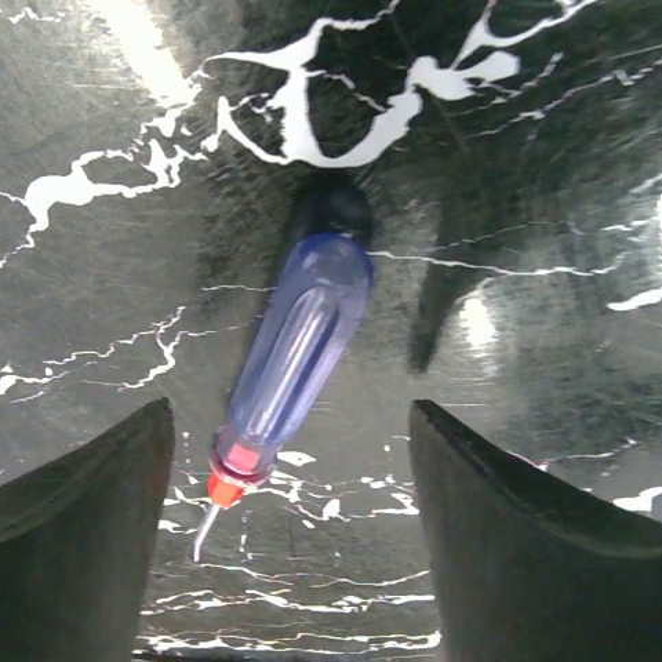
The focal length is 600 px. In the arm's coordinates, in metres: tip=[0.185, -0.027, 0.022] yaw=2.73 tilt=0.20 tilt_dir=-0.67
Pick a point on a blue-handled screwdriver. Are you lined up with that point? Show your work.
Blue-handled screwdriver: at (299, 344)
Spot straight below the gripper: (290, 413)
Gap right in the picture ≈ 0.002 m
Gap up in the picture ≈ 0.026 m
Picture right, in the arm's axes = (cos(yaw), sin(yaw)) = (cos(2.73), sin(2.73)) = (-0.916, 0.400)
Picture up, in the arm's axes = (-sin(yaw), cos(yaw)) = (-0.400, -0.916)
Move = gap right × picture right + gap up × picture up = 0.002 × (-0.916, 0.400) + 0.026 × (-0.400, -0.916) = (-0.012, -0.023) m
Target = tip + move = (0.185, -0.027) + (-0.012, -0.023) = (0.173, -0.050) m
Length of the move = √((-0.012)² + (-0.023)²) = 0.026 m
Lined up (within 0.02 m)? 0.026 ≥ 0.02, so no
